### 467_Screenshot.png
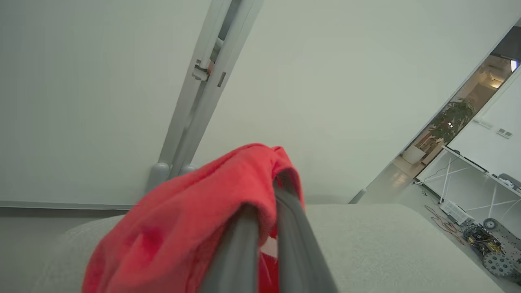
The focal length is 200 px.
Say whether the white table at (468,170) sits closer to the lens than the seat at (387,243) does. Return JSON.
{"answer": false}
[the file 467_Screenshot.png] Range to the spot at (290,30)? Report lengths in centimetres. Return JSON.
{"answer_cm": 42.9}
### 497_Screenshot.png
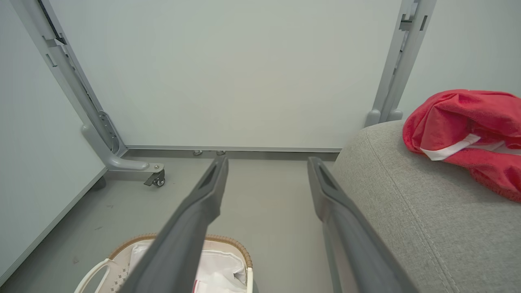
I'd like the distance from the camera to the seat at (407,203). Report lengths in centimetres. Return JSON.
{"answer_cm": 24.9}
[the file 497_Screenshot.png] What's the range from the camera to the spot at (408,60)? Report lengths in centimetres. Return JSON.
{"answer_cm": 54.6}
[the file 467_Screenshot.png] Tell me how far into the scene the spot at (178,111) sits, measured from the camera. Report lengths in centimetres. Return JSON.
{"answer_cm": 44.2}
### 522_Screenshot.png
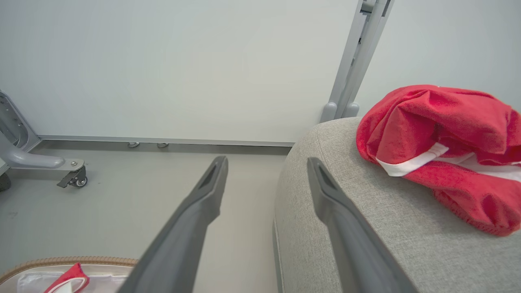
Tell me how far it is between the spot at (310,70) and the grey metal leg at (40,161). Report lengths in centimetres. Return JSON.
{"answer_cm": 80.0}
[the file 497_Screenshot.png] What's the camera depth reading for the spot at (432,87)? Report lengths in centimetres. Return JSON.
{"answer_cm": 58.2}
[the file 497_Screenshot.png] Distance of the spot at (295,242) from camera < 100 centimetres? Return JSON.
{"answer": true}
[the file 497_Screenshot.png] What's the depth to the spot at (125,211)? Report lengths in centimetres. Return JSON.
{"answer_cm": 66.3}
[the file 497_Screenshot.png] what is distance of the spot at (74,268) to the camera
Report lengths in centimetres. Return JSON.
{"answer_cm": 51.6}
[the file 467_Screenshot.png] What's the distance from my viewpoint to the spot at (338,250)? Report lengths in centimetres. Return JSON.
{"answer_cm": 34.5}
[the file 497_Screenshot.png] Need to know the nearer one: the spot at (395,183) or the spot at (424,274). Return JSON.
{"answer": "spot at (424,274)"}
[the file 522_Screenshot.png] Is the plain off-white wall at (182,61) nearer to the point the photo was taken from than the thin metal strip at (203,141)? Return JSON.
{"answer": true}
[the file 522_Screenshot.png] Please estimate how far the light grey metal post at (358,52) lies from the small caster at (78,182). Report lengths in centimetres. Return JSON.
{"answer_cm": 87.1}
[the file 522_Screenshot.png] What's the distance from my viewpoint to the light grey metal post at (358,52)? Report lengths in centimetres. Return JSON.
{"answer_cm": 51.4}
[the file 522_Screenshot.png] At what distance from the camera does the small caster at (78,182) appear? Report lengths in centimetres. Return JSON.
{"answer_cm": 57.0}
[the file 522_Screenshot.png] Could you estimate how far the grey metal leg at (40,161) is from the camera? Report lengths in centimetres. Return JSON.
{"answer_cm": 53.6}
